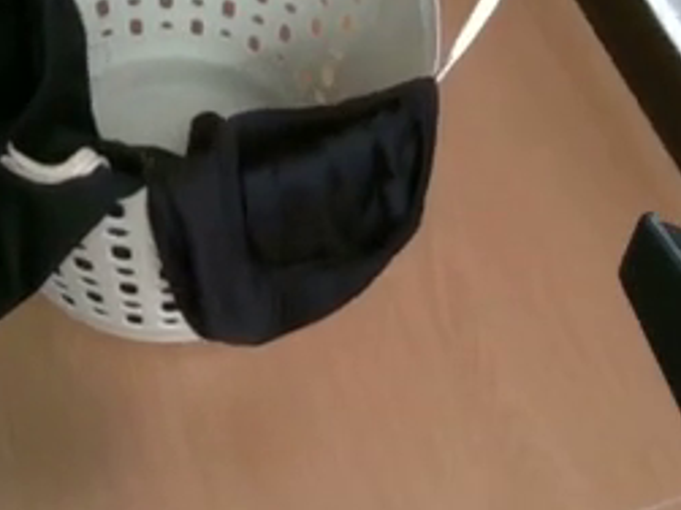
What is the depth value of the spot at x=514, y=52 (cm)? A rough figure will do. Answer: 107 cm
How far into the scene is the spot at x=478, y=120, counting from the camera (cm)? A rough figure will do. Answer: 101 cm
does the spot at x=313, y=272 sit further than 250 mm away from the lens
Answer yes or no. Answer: yes
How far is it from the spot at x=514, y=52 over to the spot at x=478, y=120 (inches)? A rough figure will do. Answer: 5 in
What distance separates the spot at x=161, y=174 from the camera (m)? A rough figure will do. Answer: 0.52 m
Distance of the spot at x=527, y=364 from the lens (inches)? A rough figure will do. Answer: 34 in
